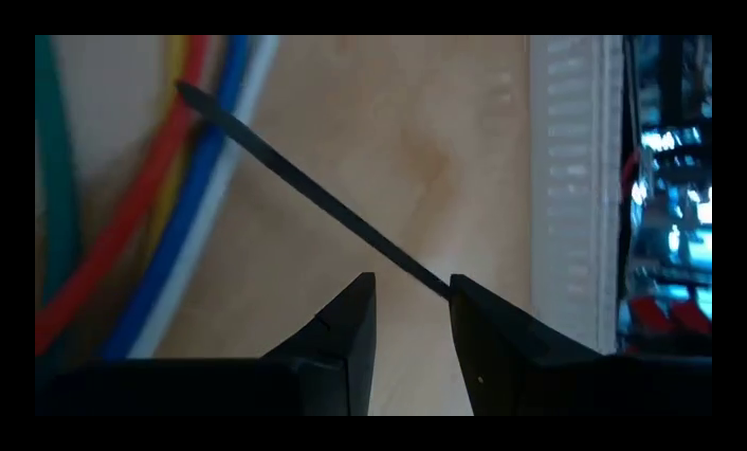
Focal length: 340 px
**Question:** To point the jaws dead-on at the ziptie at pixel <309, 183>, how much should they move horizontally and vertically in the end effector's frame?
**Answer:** left by 1.3 inches, up by 1.2 inches

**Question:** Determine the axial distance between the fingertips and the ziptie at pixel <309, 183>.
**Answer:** 0.6 inches

